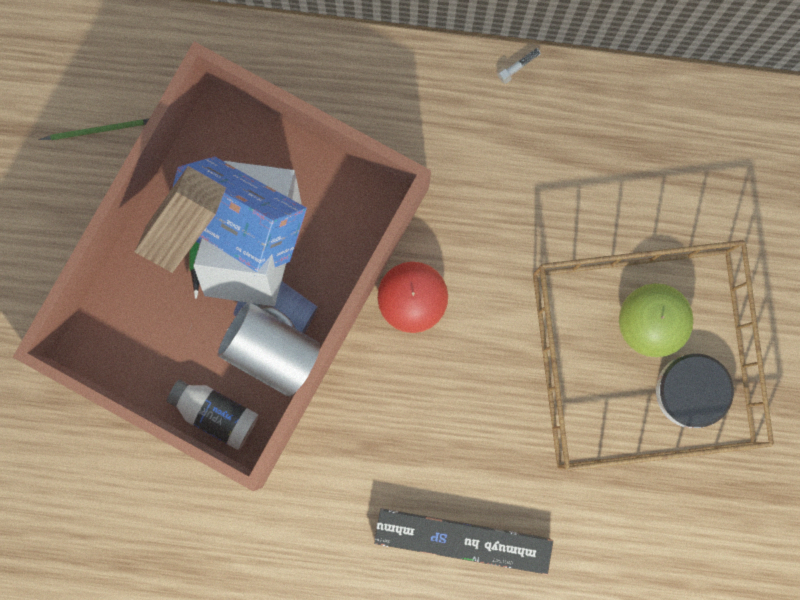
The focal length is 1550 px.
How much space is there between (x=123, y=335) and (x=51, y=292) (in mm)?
137

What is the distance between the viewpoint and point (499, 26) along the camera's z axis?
2489 mm

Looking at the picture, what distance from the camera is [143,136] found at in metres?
1.712

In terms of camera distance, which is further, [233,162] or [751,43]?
[751,43]

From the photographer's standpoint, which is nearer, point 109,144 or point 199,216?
point 199,216

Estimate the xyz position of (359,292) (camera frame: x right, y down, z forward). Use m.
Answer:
(-0.044, -0.008, 1.697)

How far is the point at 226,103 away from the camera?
1834 mm

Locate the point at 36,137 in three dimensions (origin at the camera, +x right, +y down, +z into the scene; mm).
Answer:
(-428, -192, 1833)

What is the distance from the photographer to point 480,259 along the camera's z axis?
1.821 metres

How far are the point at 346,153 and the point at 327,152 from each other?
0.074 feet

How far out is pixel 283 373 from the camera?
167.0 centimetres

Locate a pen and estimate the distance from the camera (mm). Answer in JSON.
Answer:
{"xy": [96, 130], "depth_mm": 1827}

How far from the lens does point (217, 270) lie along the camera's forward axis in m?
1.682

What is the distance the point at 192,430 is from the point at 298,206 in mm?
302

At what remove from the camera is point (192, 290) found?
181.4cm

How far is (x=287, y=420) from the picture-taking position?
1.685 metres

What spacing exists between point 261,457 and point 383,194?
35.2cm

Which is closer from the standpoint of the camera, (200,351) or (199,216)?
(199,216)
